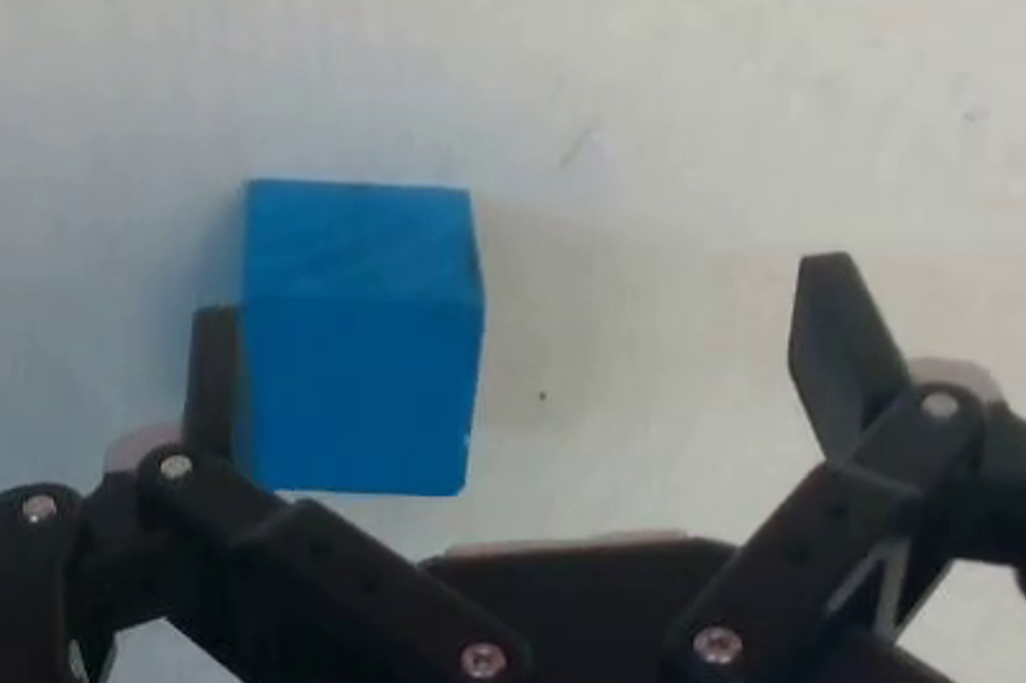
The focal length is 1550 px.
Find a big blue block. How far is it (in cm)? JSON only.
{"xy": [359, 336], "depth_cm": 31.2}
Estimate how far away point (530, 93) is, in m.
0.333
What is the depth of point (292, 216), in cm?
33.2
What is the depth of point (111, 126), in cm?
33.9
